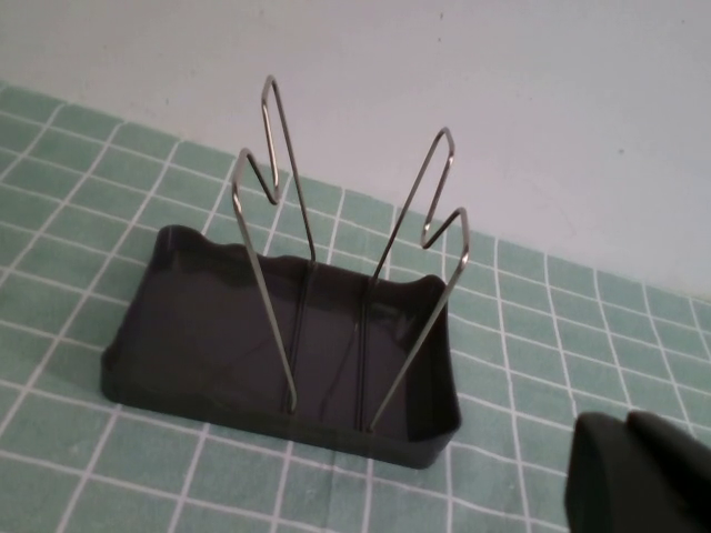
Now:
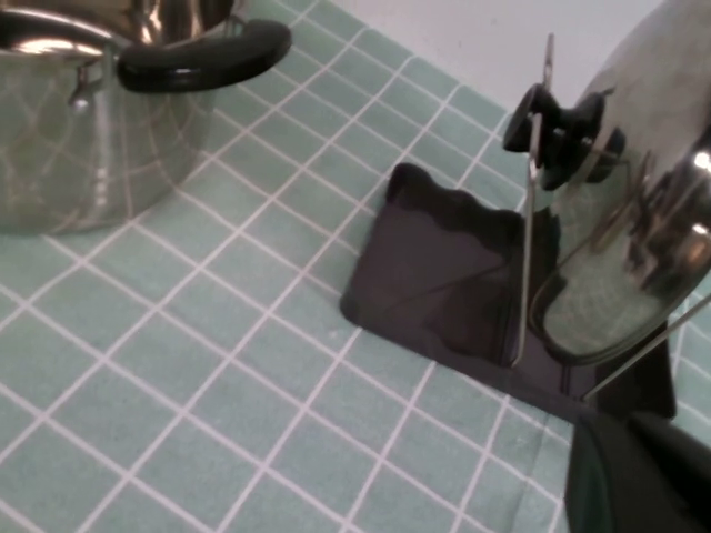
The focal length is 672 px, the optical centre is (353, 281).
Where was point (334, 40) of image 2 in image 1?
[29, 124]
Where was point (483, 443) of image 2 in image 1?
[271, 510]
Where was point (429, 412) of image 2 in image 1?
[205, 498]
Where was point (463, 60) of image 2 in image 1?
[177, 116]
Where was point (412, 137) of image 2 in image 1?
[138, 205]
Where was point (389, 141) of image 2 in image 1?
[111, 216]
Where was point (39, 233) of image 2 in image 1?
out of view
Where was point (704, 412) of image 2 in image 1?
[484, 397]
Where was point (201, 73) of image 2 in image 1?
out of view
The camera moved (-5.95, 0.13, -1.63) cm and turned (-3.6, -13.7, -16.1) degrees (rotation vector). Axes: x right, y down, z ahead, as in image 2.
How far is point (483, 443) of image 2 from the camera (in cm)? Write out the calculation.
Match in image 1: (271, 510)
Lens distortion: small
With the camera's turn undone = (271, 510) rotated by (3.6, 13.7, 16.1) degrees = (377, 453)
Disparity in x = 377 - 483 = -106 px
Pixels from centre = 377 - 353 = 24 px
Depth = (focal length * move right - pixels from centre * move ahead) / disparity = (672 * (-5.95) - 24 * (-1.63)) / (-106) = (-3998.4 - (-39.12)) / (-106) = -3959.28 / (-106) = 37.4 cm
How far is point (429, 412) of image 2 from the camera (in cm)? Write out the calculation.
Match in image 1: (205, 498)
Lens distortion: small
With the camera's turn undone = (205, 498) rotated by (3.6, 13.7, 16.1) degrees = (321, 421)
Disparity in x = 321 - 429 = -108 px
Pixels from centre = 321 - 353 = -32 px
Depth = (focal length * move right - pixels from centre * move ahead) / disparity = (672 * (-5.95) - (-32) * (-1.63)) / (-108) = (-3998.4 - 52.16) / (-108) = -4050.56 / (-108) = 37.5 cm
